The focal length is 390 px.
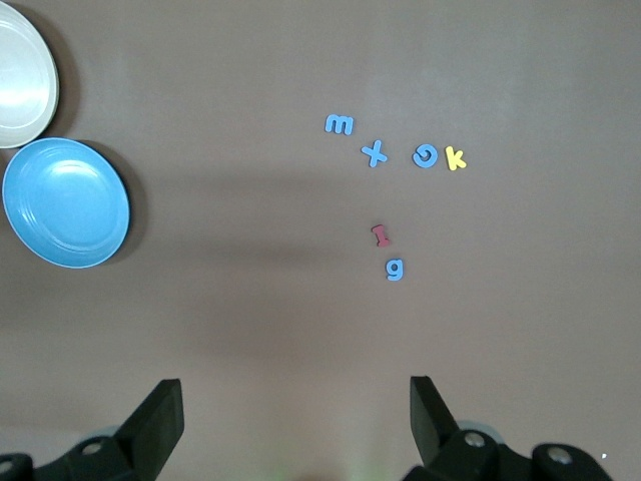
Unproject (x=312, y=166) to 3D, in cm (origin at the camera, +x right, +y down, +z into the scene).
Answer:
(-1.4, -10.8, 55.9)

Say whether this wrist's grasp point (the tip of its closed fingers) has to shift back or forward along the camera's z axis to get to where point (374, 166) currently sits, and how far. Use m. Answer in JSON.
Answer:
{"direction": "forward", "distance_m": 0.388}

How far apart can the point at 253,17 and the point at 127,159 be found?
27.6 centimetres

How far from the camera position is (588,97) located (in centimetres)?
50.6

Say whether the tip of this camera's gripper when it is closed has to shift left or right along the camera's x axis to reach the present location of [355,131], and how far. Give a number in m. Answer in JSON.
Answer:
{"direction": "right", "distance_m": 0.056}

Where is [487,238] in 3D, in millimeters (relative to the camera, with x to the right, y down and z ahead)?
(240, -5, 564)

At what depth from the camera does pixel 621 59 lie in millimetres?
492

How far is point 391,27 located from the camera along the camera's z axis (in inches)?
19.89

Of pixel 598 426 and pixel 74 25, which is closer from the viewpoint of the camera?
pixel 74 25

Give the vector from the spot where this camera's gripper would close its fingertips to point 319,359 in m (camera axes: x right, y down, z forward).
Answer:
(0.006, 0.133, 0.472)

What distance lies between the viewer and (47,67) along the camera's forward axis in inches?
21.43

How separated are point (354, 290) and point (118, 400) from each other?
1.558 feet

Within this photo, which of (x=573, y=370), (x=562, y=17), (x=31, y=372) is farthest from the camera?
(x=31, y=372)

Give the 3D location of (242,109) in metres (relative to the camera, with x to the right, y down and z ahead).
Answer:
(-0.113, -0.187, 0.547)

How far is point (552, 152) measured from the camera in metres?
0.53

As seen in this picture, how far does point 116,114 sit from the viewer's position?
0.56 m

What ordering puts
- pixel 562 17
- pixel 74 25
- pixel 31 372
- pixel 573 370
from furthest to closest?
pixel 31 372 > pixel 573 370 > pixel 74 25 > pixel 562 17

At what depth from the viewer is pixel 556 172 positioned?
533 millimetres

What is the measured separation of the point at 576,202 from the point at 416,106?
264 millimetres

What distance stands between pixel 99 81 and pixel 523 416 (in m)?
0.84

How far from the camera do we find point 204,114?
55.4cm

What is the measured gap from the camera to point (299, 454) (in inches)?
27.08

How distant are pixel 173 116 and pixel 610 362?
759 mm

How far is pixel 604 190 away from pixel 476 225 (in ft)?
0.58

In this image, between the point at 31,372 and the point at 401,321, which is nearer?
the point at 401,321

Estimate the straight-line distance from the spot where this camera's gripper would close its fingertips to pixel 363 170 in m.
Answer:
0.43
